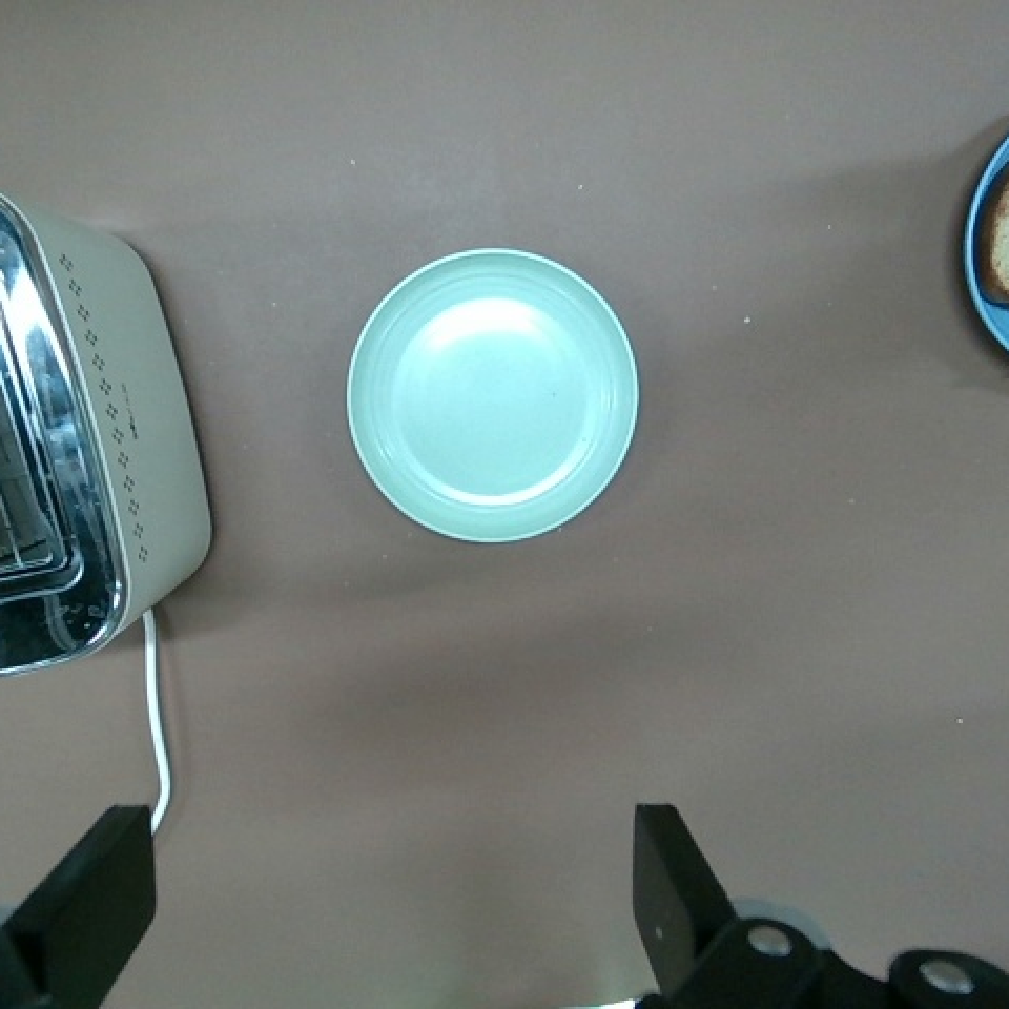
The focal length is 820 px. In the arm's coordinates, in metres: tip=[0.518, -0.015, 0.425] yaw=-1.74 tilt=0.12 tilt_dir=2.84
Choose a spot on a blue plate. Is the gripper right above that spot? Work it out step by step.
Blue plate: pixel (490, 377)
Spot straight below the gripper: (442, 479)
Offset right in the image ≈ 0.035 m
Offset up in the image ≈ 0.072 m
Image right, in the arm's axes = (cos(yaw), sin(yaw)) = (cos(-1.74), sin(-1.74)) = (-0.168, -0.986)
Image up, in the arm's axes = (-sin(yaw), cos(yaw)) = (0.986, -0.168)
Move = offset right * image right + offset up * image up = 0.035 * (-0.168, -0.986) + 0.072 * (0.986, -0.168) = (0.065, -0.047) m
Target = tip + move = (0.518, -0.015) + (0.065, -0.047) = (0.583, -0.062) m
Length of the move = sqrt(0.065^2 + (-0.047)^2) = 0.080 m
Lined up (within 0.02 m)? 0.080 >= 0.02, so no
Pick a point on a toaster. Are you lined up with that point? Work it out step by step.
Toaster: pixel (13, 320)
Spot straight below the gripper: (442, 479)
Offset right in the image ≈ -0.202 m
Offset up in the image ≈ 0.112 m
Image right, in the arm's axes = (cos(yaw), sin(yaw)) = (cos(-1.74), sin(-1.74)) = (-0.168, -0.986)
Image up, in the arm's axes = (-sin(yaw), cos(yaw)) = (0.986, -0.168)
Move = offset right * image right + offset up * image up = -0.202 * (-0.168, -0.986) + 0.112 * (0.986, -0.168) = (0.144, 0.180) m
Target = tip + move = (0.518, -0.015) + (0.144, 0.180) = (0.662, 0.165) m
Length of the move = sqrt(0.144^2 + 0.180^2) = 0.231 m
Lined up (within 0.02 m)? 0.231 >= 0.02, so no
